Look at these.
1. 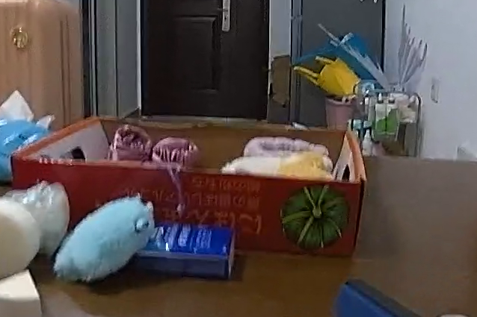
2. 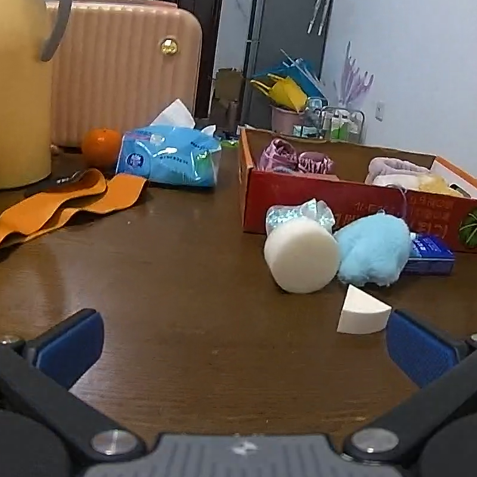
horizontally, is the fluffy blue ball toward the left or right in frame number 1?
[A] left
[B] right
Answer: [A] left
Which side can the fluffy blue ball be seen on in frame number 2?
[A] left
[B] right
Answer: [B] right
